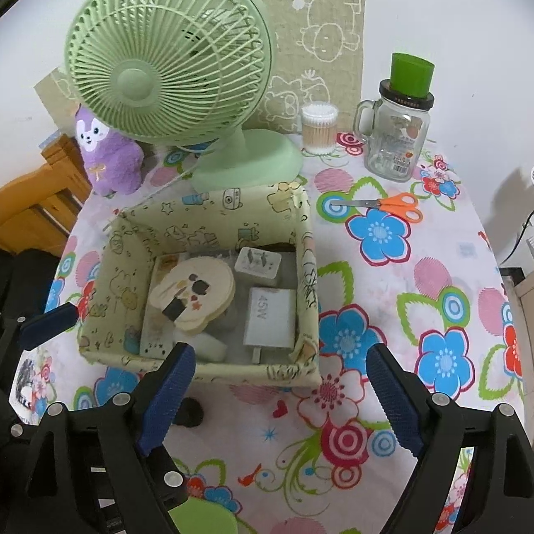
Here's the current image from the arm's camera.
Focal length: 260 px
Query: If they were exactly equal in size, which would fill less of the frame: the green desk fan or the white plug adapter?
Result: the white plug adapter
Query: Suppose the green desk fan gets bumped leftward in the photo. Does that move it toward the centre?
Result: no
Query: If the white plug adapter and the green desk fan were packed into a tray keeping their left-to-right order from the photo, which end would the white plug adapter go in, right or left?
Result: right
Query: If you swept your eyes up from the bottom edge of the picture, which of the white plug adapter or the green desk fan would you come to first?
Result: the white plug adapter
